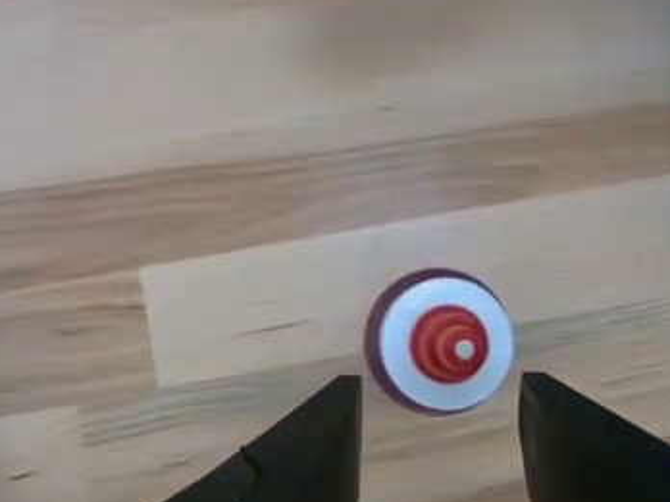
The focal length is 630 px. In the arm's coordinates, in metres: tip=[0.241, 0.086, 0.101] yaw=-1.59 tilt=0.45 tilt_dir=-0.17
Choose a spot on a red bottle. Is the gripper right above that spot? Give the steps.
Red bottle: pixel (439, 345)
Spot straight below the gripper: (438, 400)
Offset right in the picture ≈ 0.000 m
Offset up in the picture ≈ 0.011 m
Picture right, in the arm's axes = (cos(yaw), sin(yaw)) = (cos(-1.59), sin(-1.59)) = (-0.019, -1.000)
Picture up, in the arm's axes = (-sin(yaw), cos(yaw)) = (1.000, -0.019)
Move = offset right × picture right + offset up × picture up = 0.000 × (-0.019, -1.000) + 0.011 × (1.000, -0.019) = (0.011, 0.000) m
Target = tip + move = (0.241, 0.086) + (0.011, 0.000) = (0.252, 0.086) m
Length of the move = √(0.011² + 0.000²) = 0.011 m
Lined up (within 0.02 m)? 0.011 < 0.02, so yes
